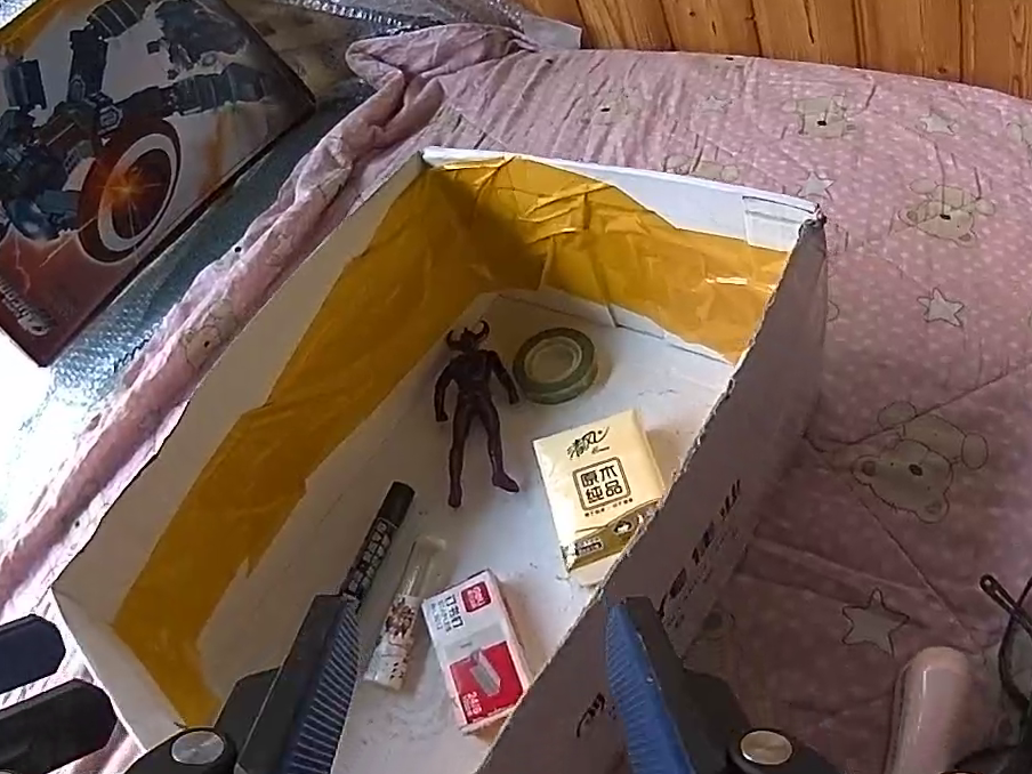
Q: If a vertical line swept across the image from right to left, which would it hit last: the tissue pack or the small packet at <409, 614>?
A: the small packet
Q: If someone named the wrong side of the small packet at <409, 614> for the tissue pack from the camera's view, which side would the error say: right or left?
A: left
